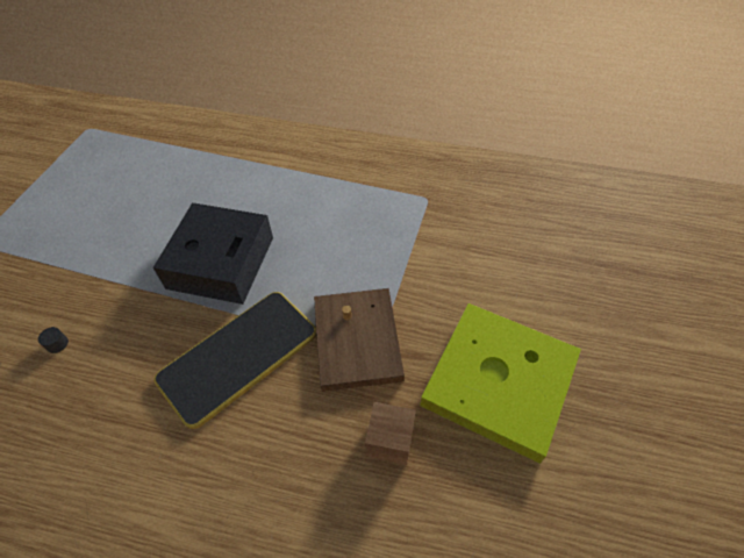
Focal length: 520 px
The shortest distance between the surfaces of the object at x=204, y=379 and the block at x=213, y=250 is 0.5 inches.
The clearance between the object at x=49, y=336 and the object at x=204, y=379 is 4.2 inches.
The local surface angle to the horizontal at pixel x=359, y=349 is 0 degrees.
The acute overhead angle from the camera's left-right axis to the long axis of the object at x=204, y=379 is 43 degrees.
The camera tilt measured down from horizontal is 54 degrees.
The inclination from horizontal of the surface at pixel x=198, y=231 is 0 degrees.
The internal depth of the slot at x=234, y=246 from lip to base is 0.3 inches.
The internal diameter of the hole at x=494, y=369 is 1.1 inches.
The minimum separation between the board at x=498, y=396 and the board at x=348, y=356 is 0.9 inches.
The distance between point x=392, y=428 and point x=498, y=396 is 4.1 inches.
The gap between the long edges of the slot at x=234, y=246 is 0.4 inches.
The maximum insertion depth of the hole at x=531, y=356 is 0.5 inches.
